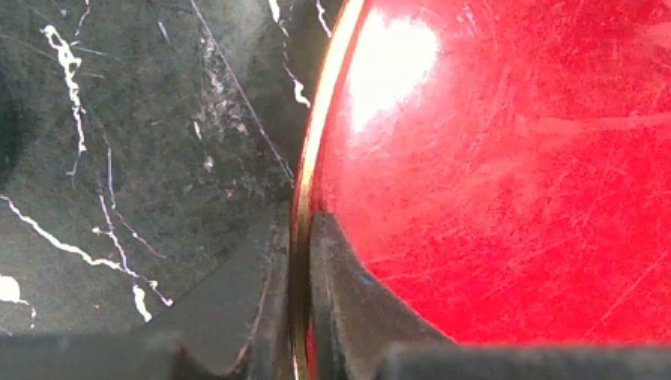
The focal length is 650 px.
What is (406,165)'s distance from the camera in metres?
0.149

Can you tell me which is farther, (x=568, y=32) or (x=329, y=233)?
(x=568, y=32)

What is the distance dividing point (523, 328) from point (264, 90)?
3.76 inches

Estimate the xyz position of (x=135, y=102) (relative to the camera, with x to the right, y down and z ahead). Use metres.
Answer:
(-0.042, -0.018, 0.133)

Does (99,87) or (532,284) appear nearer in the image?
(99,87)

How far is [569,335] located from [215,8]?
0.129 meters

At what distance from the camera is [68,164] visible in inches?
5.31

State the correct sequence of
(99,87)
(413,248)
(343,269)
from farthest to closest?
1. (413,248)
2. (99,87)
3. (343,269)

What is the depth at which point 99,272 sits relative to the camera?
146 mm

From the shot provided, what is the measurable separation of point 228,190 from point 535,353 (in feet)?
0.381

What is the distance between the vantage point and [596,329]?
0.184 m

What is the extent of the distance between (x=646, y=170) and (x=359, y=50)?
0.084m

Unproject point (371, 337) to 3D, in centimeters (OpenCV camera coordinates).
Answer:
(0.4, 1.8, 7.9)

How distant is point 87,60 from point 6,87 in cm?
1.7

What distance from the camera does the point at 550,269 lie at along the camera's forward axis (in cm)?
17.2

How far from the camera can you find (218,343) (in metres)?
0.076

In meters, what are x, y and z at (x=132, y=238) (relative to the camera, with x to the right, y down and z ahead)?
(-0.046, 0.011, 0.145)

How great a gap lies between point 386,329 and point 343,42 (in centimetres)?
6.6

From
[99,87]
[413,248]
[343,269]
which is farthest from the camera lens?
[413,248]

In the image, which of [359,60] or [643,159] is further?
[643,159]

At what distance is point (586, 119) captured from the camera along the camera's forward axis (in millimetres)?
157

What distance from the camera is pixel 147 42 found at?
129mm

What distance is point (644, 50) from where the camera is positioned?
0.153m
